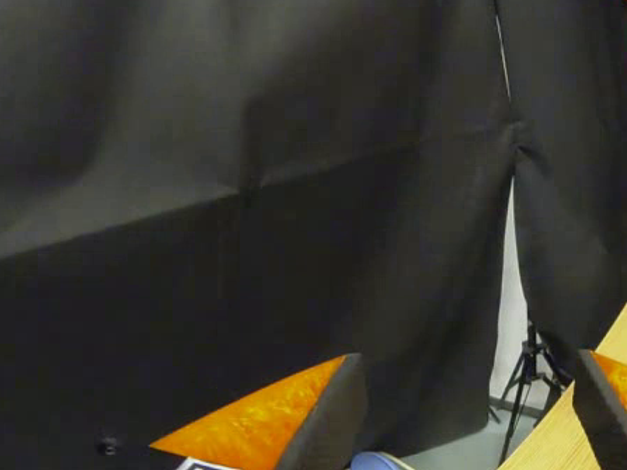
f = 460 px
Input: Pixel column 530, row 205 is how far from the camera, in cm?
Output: 97.0 centimetres
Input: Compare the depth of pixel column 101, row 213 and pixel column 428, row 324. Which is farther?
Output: pixel column 428, row 324
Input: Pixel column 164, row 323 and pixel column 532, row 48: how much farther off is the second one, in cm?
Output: 29.7 centimetres
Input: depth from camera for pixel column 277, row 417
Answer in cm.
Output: 11.5 centimetres
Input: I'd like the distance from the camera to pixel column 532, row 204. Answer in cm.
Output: 96.5 centimetres
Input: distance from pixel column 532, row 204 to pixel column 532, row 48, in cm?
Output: 42.3 centimetres
